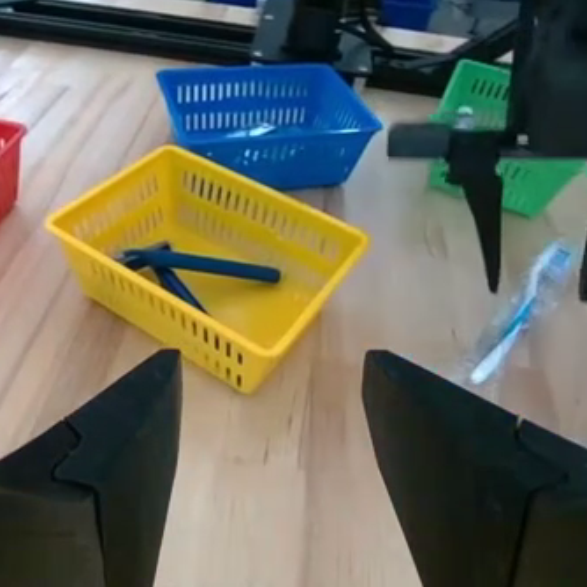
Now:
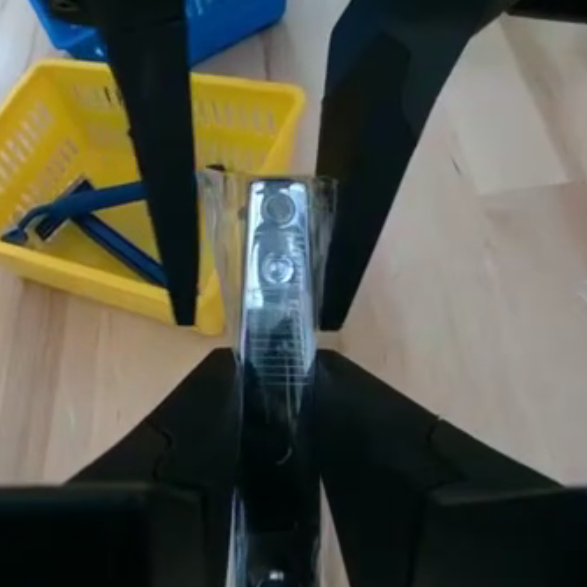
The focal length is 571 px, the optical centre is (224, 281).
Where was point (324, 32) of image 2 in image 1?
[372, 205]
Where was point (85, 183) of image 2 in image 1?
[167, 246]
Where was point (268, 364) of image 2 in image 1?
moved
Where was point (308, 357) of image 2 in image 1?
moved
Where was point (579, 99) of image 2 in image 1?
[549, 316]
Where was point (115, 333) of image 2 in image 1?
hidden
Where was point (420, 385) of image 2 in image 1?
hidden
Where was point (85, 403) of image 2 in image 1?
hidden
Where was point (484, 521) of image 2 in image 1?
on the gripper
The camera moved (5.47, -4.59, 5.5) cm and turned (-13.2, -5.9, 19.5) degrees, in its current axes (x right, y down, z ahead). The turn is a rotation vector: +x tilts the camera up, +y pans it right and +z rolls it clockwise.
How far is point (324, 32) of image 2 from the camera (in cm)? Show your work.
Same point in image 1: (372, 205)
Lens distortion: small
With the camera's turn undone = (372, 205) rotated by (13.2, 5.9, -19.5) degrees = (387, 0)
Disparity in x = 387 - 324 = 63 px
Pixels from centre = 387 - 224 = 163 px
Depth = (focal length * move right - pixels from centre * move ahead) / disparity = (571 * 5.47 - 163 * 5.5) / 63 = (3123.37 - 896.5) / 63 = 2226.87 / 63 = 35.3 cm
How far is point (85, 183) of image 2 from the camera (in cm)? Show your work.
Same point in image 1: (167, 246)
Lens distortion: small
With the camera's turn undone = (167, 246) rotated by (13.2, 5.9, -19.5) degrees = (193, 125)
Disparity in x = 193 - 85 = 108 px
Pixels from centre = 193 - 224 = -31 px
Depth = (focal length * move right - pixels from centre * move ahead) / disparity = (571 * 5.47 - (-31) * 5.5) / 108 = (3123.37 - (-170.5)) / 108 = 3293.87 / 108 = 30.5 cm
